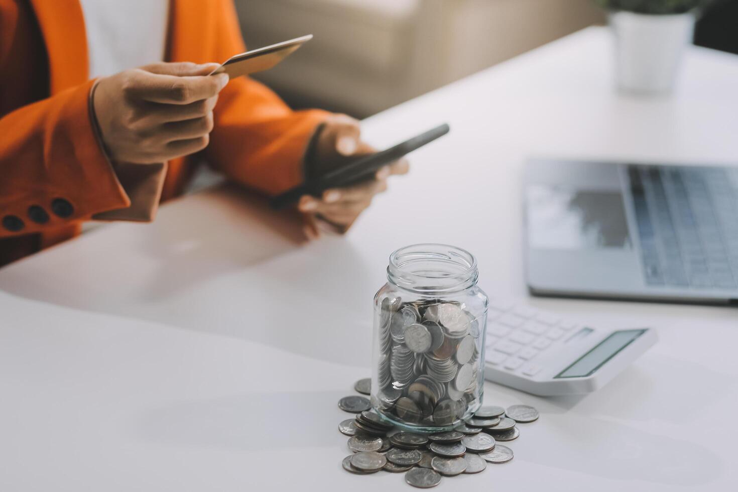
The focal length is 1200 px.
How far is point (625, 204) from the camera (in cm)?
110.1
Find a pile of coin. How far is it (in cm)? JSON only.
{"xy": [428, 448], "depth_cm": 78.1}
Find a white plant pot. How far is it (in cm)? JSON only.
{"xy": [649, 48], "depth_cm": 145.0}
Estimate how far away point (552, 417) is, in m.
0.816
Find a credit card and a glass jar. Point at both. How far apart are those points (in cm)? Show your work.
Credit card: pixel (260, 57), depth ~ 82.6 cm
Glass jar: pixel (428, 339), depth ~ 77.4 cm
Difference in the image plane ~ 22.1 cm
Depth difference = 82.6 - 77.4 = 5.2 cm
Straight-line distance = sqrt(difference in the image plane**2 + depth difference**2) = sqrt(22.1**2 + 5.2**2) = 22.7 cm
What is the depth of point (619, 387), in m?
0.847
